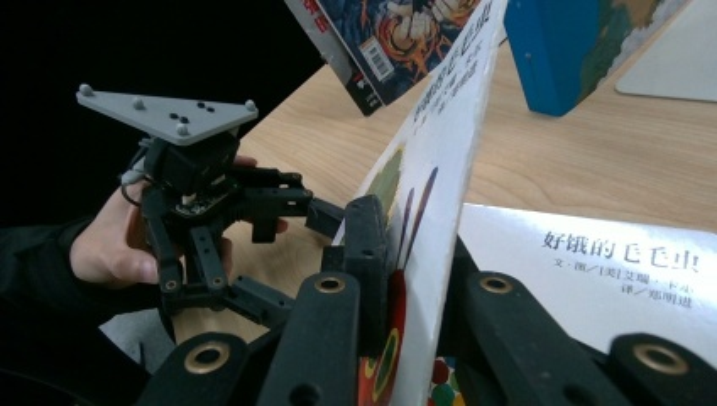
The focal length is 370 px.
- lens-to-spot at pixel (x=352, y=298) distance: 6.8 centimeters
- camera range to the spot at pixel (x=631, y=329): 11.7 centimeters
- measured depth of the spot at pixel (x=526, y=315): 6.3 centimeters
